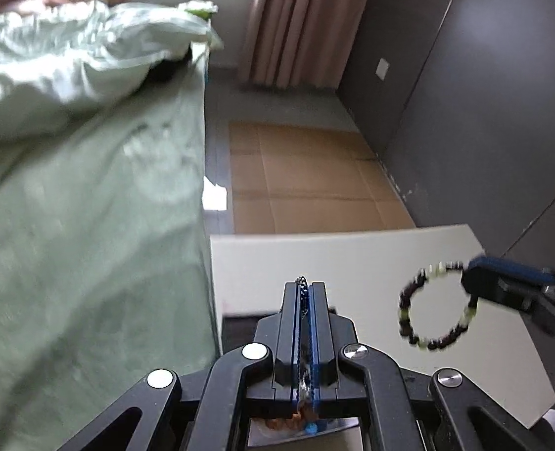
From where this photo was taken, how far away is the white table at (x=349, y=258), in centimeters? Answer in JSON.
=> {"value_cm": 38.2}
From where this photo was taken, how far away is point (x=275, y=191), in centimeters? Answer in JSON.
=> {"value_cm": 108.1}
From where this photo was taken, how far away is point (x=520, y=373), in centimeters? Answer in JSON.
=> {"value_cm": 28.5}
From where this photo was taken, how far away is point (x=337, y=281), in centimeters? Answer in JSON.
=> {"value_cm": 35.7}
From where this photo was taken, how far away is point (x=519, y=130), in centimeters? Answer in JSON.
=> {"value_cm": 60.7}
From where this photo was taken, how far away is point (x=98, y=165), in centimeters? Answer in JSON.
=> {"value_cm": 40.7}
